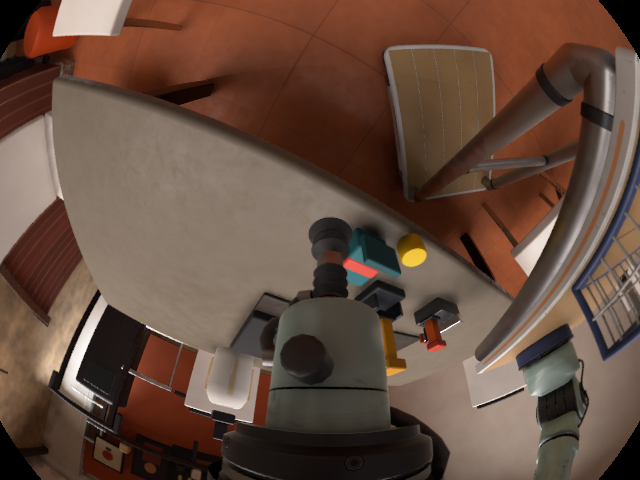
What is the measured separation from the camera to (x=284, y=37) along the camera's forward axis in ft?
2.143

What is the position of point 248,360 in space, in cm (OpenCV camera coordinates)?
(-32.6, 55.0, 87.2)

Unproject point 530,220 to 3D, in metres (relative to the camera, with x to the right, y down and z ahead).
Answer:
(1.678, -0.155, 1.195)

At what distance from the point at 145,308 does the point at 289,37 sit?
1301mm

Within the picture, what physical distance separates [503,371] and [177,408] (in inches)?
147.26

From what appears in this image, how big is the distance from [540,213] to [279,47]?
2089mm

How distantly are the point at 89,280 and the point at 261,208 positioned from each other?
350.2cm

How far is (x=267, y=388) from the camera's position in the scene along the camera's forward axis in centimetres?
288.4

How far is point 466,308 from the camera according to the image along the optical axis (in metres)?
0.595

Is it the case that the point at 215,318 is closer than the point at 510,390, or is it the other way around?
the point at 215,318

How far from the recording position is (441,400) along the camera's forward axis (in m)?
2.318

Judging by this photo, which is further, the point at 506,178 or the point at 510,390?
the point at 510,390

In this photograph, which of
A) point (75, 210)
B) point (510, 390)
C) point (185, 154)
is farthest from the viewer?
point (510, 390)

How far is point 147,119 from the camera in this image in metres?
0.251

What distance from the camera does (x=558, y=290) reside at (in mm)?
163

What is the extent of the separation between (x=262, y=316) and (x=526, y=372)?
0.709m

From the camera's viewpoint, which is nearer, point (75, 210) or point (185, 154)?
point (185, 154)

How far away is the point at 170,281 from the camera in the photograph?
21.39 inches

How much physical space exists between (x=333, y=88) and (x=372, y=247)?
32.63 inches

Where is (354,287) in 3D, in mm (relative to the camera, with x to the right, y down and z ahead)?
(82, 112, 512)

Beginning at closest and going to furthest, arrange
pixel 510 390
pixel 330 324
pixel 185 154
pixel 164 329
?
pixel 330 324
pixel 185 154
pixel 164 329
pixel 510 390

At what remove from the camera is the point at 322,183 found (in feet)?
1.117

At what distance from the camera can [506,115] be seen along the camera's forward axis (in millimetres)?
207
